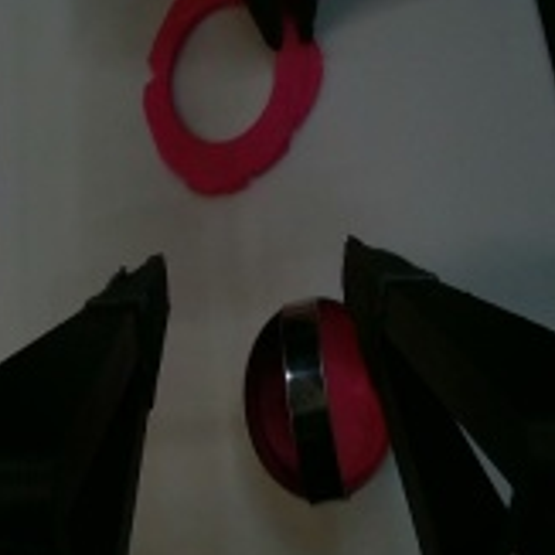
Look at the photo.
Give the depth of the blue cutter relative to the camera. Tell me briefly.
I can't spot any blue cutter.
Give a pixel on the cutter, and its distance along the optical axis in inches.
<308, 403>, 6.3 in
